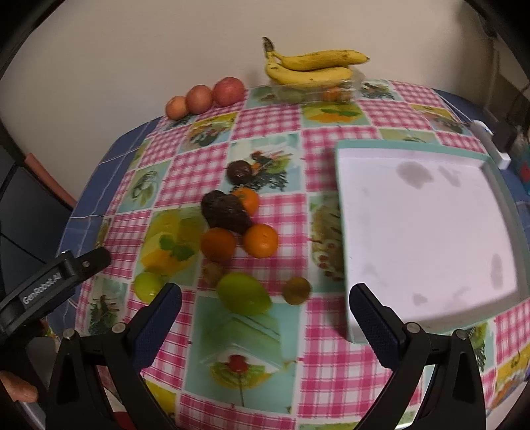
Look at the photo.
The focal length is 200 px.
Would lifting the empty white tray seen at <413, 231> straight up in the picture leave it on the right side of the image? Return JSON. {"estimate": "yes"}
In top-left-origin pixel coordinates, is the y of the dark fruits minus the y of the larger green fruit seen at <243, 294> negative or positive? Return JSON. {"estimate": "negative"}
